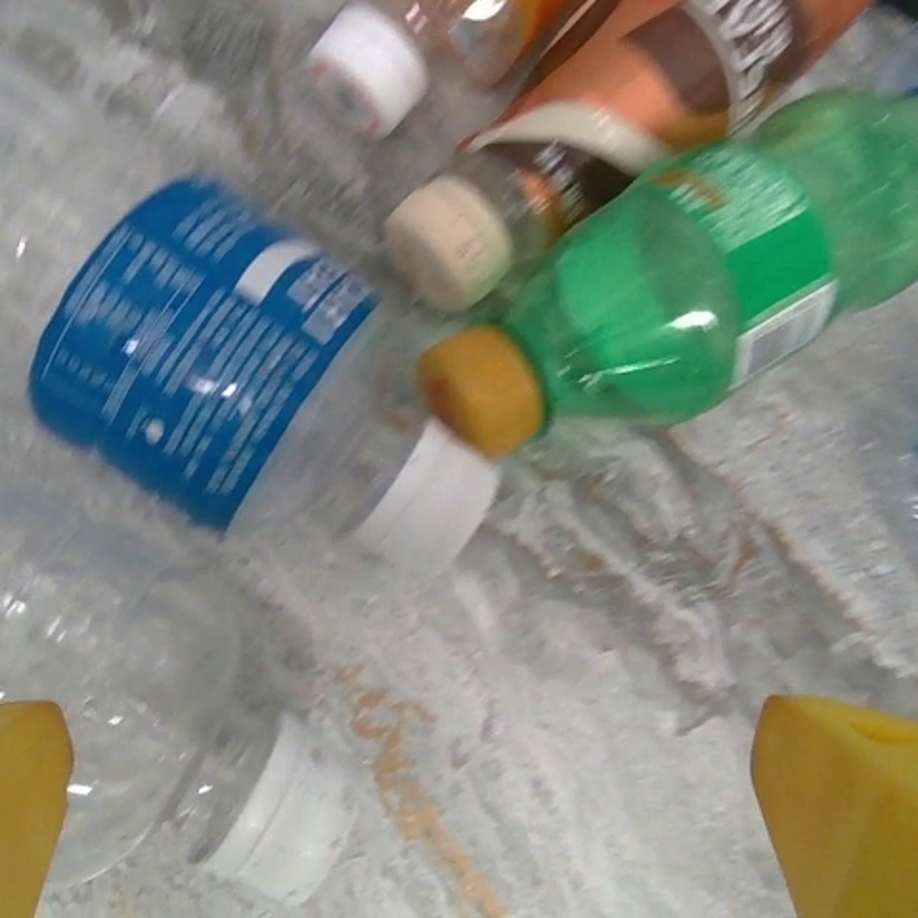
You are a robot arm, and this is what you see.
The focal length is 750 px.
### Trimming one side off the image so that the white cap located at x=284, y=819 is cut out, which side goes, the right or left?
Left.

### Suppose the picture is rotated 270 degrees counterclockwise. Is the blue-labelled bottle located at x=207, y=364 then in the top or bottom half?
Top.

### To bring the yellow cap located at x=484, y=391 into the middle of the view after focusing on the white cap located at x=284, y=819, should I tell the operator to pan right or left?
Right.

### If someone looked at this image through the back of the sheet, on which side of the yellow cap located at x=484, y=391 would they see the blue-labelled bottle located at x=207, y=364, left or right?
Right.

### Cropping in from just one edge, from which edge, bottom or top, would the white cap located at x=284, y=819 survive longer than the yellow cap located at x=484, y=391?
Top.

